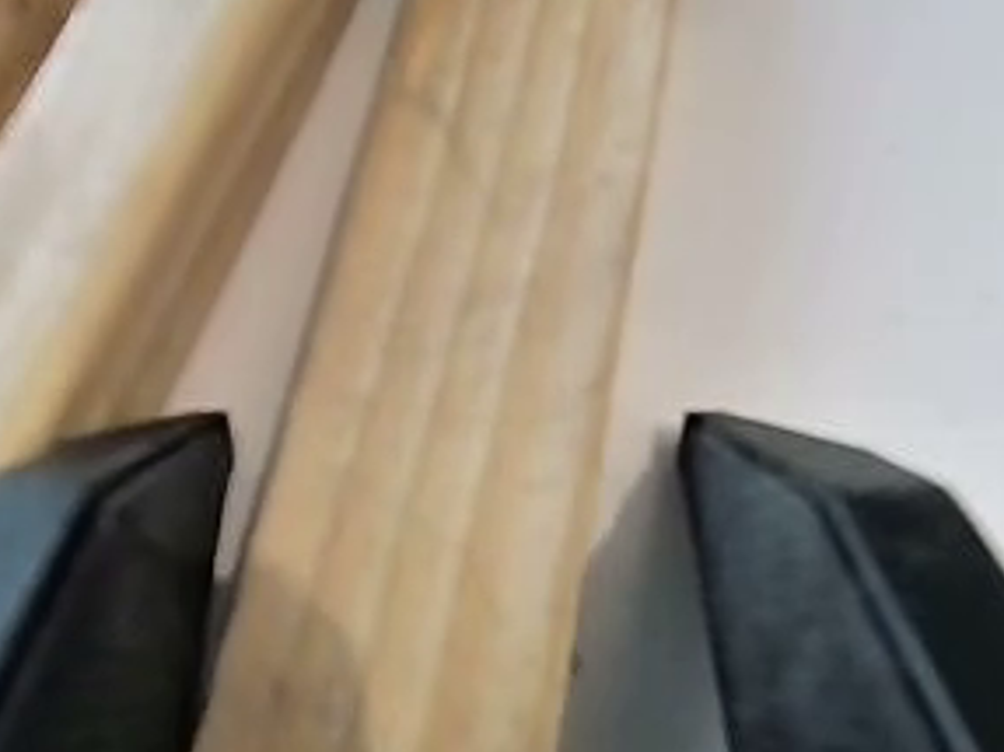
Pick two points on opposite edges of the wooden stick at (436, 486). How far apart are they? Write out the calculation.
Actual size: about 2.7 cm
Opposite edges: (281, 461), (591, 512)
Size in pixels = sqrt((591 - 281)^2 + (512 - 461)^2) = 314 px
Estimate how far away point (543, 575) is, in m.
0.087
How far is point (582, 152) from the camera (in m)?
0.103
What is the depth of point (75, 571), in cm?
7.0
